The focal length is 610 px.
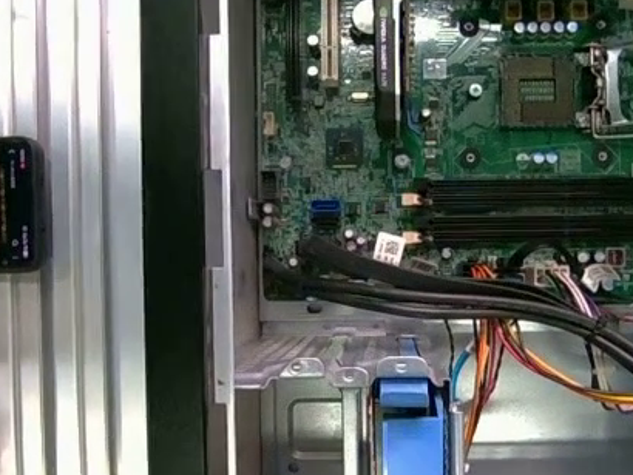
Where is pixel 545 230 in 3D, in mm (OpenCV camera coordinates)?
(128, -4, 329)

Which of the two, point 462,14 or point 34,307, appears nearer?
point 462,14

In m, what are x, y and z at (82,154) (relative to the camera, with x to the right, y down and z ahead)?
(-0.140, -0.049, 0.387)

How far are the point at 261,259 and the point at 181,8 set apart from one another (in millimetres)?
169

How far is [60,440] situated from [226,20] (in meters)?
0.289

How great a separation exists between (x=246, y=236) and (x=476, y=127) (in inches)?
5.60

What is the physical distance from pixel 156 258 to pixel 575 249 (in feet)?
0.760

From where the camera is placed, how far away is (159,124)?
201 millimetres

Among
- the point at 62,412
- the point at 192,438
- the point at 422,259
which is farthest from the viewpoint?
the point at 62,412

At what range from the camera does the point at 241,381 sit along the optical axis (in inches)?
8.34

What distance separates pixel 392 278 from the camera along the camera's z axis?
0.275 meters

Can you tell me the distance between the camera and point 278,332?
358 millimetres

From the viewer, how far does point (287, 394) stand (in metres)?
0.363

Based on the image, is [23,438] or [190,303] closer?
[190,303]

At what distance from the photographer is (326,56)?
1.123 ft

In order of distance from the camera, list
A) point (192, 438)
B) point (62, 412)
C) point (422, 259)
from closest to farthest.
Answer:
point (192, 438) → point (422, 259) → point (62, 412)

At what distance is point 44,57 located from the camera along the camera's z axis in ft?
1.289

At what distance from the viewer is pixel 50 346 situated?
15.14 inches

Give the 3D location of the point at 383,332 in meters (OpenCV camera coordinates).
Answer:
(0.037, 0.052, 0.331)

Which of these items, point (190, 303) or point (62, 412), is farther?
point (62, 412)

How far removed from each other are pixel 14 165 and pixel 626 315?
0.363 metres

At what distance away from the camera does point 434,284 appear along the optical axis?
0.273 meters

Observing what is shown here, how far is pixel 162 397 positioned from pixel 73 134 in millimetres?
243
